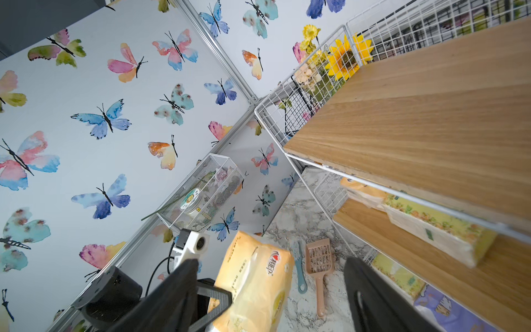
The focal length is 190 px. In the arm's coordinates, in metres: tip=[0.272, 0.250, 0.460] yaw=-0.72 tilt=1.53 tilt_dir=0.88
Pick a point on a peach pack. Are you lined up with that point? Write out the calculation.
Peach pack: pixel (256, 287)
Where the gripper would land if lowered vertically: (308, 307)
Error right in the picture ≈ -0.107 m
Error up in the picture ≈ 0.082 m
Picture right, in the arm's axes = (cos(yaw), sin(yaw)) = (cos(-0.72), sin(-0.72)) = (0.752, -0.659)
Picture up, in the arm's axes = (-sin(yaw), cos(yaw)) = (0.659, 0.752)
Move = error right * picture right + error up * picture up = -0.107 * (0.752, -0.659) + 0.082 * (0.659, 0.752) = (-0.026, 0.132) m
Target = tip + move = (0.272, 0.250) + (-0.026, 0.132) = (0.246, 0.382) m
Distance to move = sqrt((-0.026)^2 + 0.132^2) = 0.135 m
Lined up (within 0.02 m)? 0.135 >= 0.02, so no
